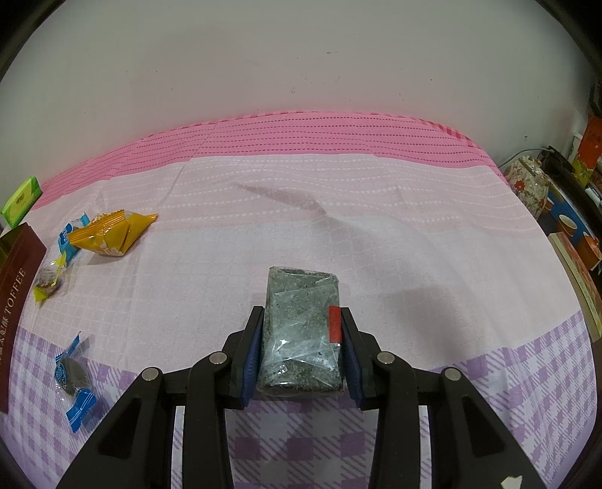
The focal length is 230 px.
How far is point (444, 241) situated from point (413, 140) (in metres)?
0.218

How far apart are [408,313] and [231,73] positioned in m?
0.405

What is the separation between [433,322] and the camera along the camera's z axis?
116 millimetres

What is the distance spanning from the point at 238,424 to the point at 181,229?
0.483ft

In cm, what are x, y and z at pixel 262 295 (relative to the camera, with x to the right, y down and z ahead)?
(-2.2, 2.3, 13.4)

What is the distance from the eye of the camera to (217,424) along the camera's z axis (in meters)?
0.048

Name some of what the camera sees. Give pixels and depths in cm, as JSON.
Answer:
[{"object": "bed", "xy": [376, 188], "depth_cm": 20.8}]

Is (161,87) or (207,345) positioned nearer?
(207,345)

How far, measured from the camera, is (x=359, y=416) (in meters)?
0.091

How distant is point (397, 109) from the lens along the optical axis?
33.5 cm

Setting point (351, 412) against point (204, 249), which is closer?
point (351, 412)

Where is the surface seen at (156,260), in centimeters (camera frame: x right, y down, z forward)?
(-10.8, 0.3, 15.1)

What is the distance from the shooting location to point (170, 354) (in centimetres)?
10.8

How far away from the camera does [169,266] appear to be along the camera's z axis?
14.7cm

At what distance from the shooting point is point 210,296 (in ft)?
0.437

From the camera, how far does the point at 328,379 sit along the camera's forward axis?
0.279 ft

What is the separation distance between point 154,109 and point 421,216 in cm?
45.2

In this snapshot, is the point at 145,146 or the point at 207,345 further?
the point at 145,146
